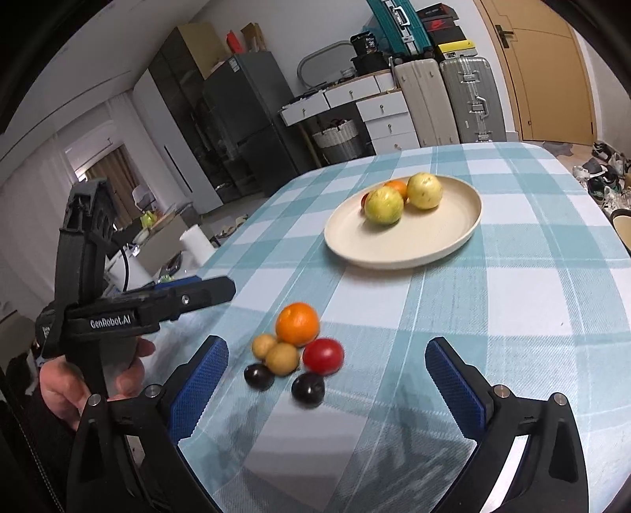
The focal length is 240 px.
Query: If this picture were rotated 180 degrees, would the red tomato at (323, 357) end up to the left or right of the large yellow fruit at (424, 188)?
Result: right
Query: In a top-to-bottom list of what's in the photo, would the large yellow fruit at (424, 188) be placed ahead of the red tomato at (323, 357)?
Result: yes
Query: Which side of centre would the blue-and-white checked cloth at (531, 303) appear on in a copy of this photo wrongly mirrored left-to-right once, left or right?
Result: left
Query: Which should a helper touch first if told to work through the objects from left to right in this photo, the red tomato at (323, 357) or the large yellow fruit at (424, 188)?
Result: the red tomato
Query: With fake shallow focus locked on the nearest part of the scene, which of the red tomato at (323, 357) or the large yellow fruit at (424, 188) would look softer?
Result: the large yellow fruit
